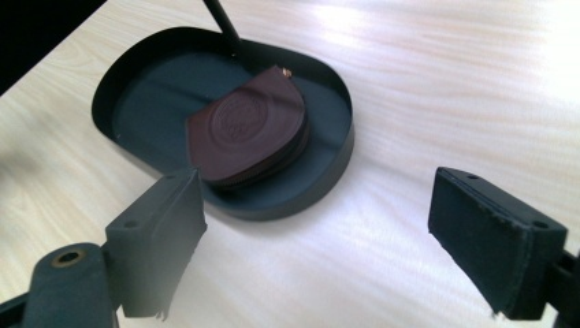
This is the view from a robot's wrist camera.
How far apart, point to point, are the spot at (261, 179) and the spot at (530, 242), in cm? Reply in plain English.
The 3D distance between the spot at (261, 179) and the spot at (530, 242) comes to 19 centimeters.
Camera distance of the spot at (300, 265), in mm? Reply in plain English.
The distance between the lens and the spot at (300, 265) is 208 millimeters.
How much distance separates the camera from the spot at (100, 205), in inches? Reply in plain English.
The depth of the spot at (100, 205) is 11 inches.
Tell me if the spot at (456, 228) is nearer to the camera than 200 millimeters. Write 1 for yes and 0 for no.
1
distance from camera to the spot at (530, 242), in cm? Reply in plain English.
The spot at (530, 242) has a depth from the camera of 6 centimeters.
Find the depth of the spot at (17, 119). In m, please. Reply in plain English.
The range from the camera to the spot at (17, 119) is 0.40 meters.
